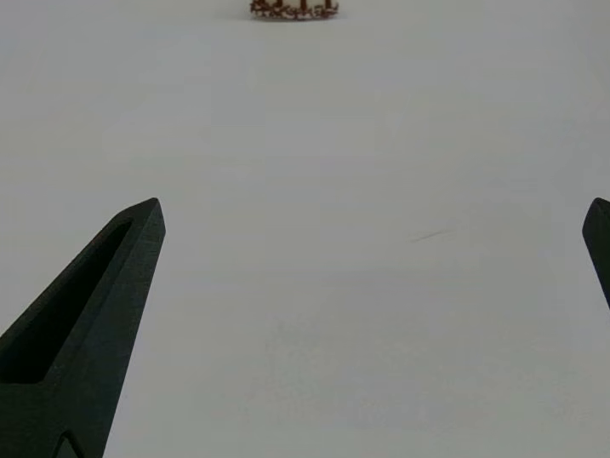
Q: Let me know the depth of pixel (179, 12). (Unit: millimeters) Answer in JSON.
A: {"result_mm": 527}
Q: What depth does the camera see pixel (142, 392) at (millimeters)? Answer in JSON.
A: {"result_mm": 203}
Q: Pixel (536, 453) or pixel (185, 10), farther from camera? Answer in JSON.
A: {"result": "pixel (185, 10)"}
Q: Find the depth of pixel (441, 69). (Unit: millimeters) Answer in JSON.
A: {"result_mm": 413}
